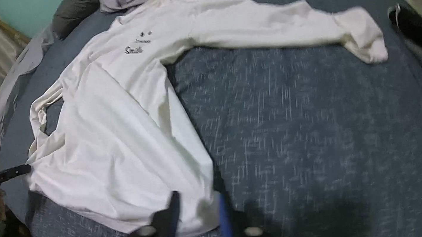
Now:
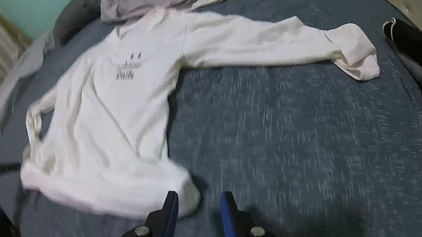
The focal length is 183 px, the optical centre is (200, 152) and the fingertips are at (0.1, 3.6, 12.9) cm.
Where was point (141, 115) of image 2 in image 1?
[155, 95]
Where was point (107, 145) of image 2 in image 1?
[122, 128]
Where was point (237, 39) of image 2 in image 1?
[247, 20]
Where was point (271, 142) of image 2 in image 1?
[292, 120]
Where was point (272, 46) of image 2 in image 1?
[284, 27]
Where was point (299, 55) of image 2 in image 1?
[310, 37]
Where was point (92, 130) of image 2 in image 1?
[104, 114]
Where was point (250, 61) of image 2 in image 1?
[263, 42]
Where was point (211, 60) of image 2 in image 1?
[224, 41]
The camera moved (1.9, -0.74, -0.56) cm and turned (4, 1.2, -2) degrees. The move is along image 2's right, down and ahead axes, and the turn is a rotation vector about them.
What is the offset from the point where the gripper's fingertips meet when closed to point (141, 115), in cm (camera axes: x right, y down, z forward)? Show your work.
Same point in image 1: (155, 95)
Lens distortion: too large to triangulate
Depth by eye: about 25.5 cm
Right of the camera: about -8.6 cm
Down from the camera: about -5.4 cm
From the fingertips = (right, down, depth) - fingertips = (-8.6, -5.4, 25.5) - (0.1, 3.6, 12.9) = (-8.7, -9.0, 12.6) cm
If I closed now, would that point be between the fingertips? no
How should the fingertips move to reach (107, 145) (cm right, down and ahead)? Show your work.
Same point in image 1: (122, 128)
Lens distortion: large, but it mostly cancels out here
Corrected for the turn = (122, 128) rotated by (-4, -1.2, 2) degrees = (119, 138)
Shift in x = 119 - 107 = 12 px
Pixels from centre = 119 - 200 = -81 px
Depth = (focal length * move right - pixels from centre * move ahead) / shift = (183 * 1.9 - (-81) * (-0.56)) / 12 = (347.7 - 45.36) / 12 = 302.34 / 12 = 25.2 cm
Right of the camera: about -14.0 cm
Down from the camera: about -1.1 cm
From the fingertips = (right, down, depth) - fingertips = (-14.0, -1.1, 25.2) - (0.1, 3.6, 12.9) = (-14.1, -4.7, 12.3) cm
If I closed now, would that point be between the fingertips? no
